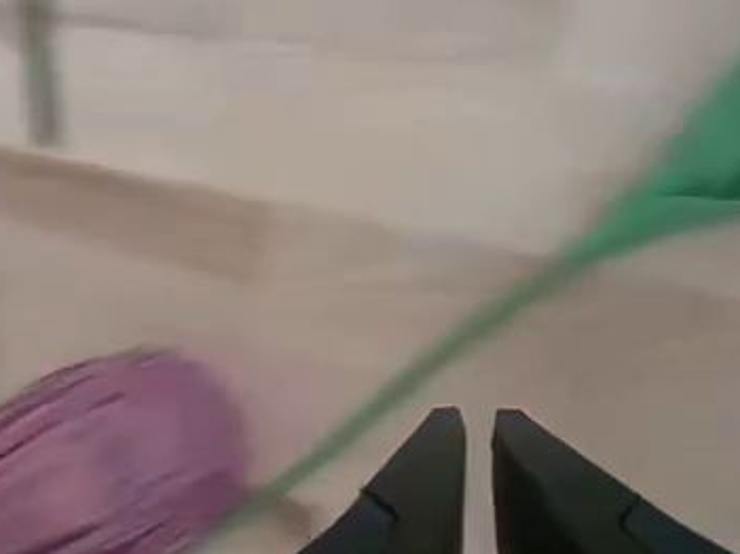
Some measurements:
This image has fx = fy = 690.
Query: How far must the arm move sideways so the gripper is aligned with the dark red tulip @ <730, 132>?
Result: 2.7 inches to the right.
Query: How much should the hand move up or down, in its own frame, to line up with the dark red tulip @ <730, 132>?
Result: 1.5 inches up.
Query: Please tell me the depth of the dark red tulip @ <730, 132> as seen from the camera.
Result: 6.8 inches.
